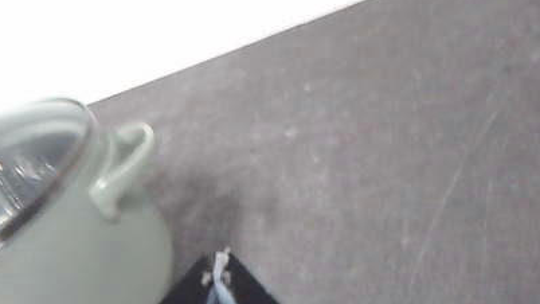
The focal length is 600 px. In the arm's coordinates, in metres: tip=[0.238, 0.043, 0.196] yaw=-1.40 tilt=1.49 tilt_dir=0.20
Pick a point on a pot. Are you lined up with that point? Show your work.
Pot: at (47, 291)
Where the gripper would land if lowered straight down: below the picture
Gap right in the picture ≈ -0.130 m
Gap up in the picture ≈ 0.151 m
Picture right, in the arm's axes = (cos(yaw), sin(yaw)) = (cos(-1.40), sin(-1.40)) = (0.170, -0.985)
Picture up, in the arm's axes = (-sin(yaw), cos(yaw)) = (0.985, 0.170)
Move = gap right × picture right + gap up × picture up = -0.130 × (0.170, -0.985) + 0.151 × (0.985, 0.170) = (0.127, 0.154) m
Goal = tip + move = (0.238, 0.043) + (0.127, 0.154) = (0.365, 0.197) m
Distance to move = √(0.127² + 0.154²) = 0.200 m
Lined up (within 0.02 m)? 0.200 ≥ 0.02, so no
